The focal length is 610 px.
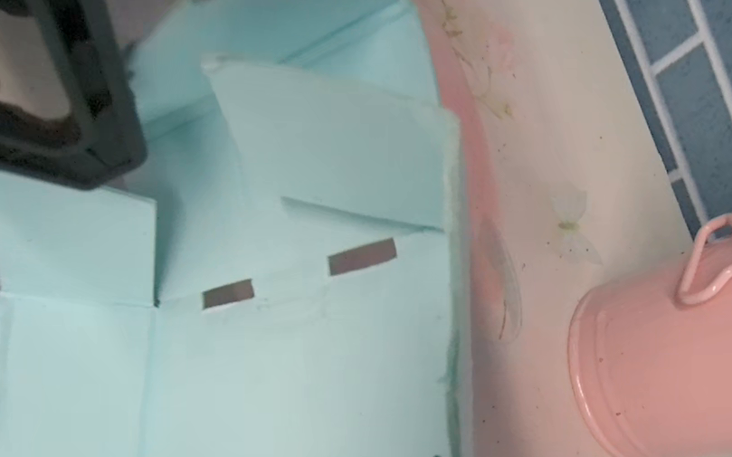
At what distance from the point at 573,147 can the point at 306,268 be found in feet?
0.82

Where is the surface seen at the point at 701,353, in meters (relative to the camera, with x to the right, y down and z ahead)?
(0.138, 0.047, 0.231)

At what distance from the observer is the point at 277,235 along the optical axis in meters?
0.15

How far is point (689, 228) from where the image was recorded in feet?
1.34

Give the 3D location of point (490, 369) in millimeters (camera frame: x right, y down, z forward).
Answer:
(57, 59, 264)

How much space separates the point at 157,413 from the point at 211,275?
1.49 inches

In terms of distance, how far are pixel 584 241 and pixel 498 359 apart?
101 millimetres

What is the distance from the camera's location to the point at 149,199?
0.519 feet

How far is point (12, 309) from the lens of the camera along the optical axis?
6.64 inches

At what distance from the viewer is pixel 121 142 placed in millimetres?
126

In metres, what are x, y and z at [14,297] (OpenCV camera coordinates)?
(-0.086, 0.018, 0.170)

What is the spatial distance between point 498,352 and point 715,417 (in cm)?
9.7

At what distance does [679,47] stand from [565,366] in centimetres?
22.6

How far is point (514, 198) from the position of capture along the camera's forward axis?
31.3 cm

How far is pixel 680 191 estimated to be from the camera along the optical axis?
408mm

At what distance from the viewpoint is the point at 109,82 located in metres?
0.12

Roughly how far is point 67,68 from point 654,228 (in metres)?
0.35

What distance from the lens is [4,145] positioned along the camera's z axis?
0.12 metres
